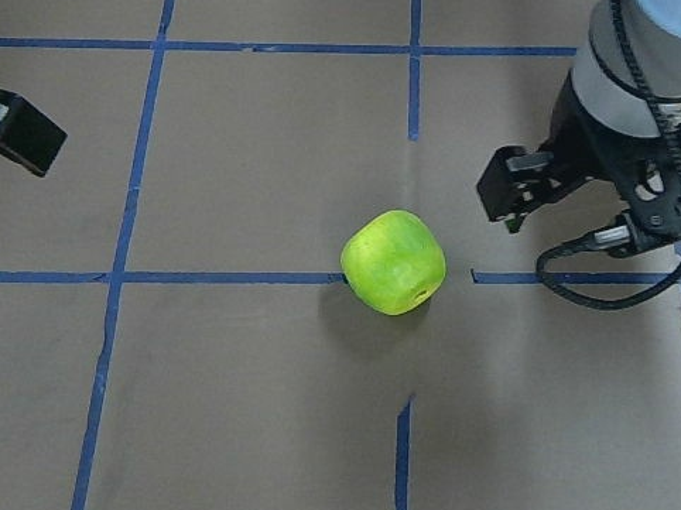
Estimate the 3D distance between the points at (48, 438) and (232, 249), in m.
0.204
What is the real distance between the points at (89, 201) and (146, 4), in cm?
22.0
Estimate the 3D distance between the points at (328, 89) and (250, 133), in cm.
8.5
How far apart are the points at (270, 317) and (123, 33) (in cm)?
33.4
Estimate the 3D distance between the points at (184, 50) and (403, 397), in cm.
40.5
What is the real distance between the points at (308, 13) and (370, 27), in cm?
6.4
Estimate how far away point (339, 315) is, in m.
0.833
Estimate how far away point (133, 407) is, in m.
0.793
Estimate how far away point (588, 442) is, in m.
0.791
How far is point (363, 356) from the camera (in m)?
0.820
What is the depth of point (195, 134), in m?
0.911
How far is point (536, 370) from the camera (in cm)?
81.8
